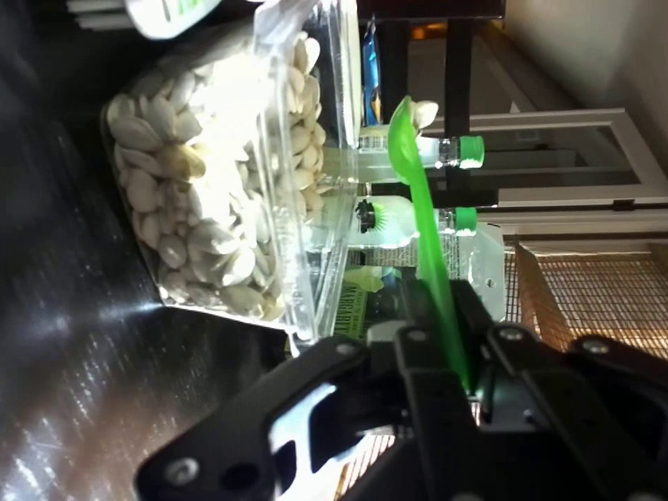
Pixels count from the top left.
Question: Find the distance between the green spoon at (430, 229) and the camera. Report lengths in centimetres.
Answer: Estimated at 17.3 cm.

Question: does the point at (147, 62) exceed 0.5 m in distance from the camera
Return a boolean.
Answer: False

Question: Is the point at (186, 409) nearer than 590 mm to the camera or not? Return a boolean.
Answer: True

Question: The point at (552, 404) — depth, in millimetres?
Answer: It's 92 mm away.

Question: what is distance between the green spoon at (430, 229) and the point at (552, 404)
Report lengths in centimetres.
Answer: About 8.9 cm.

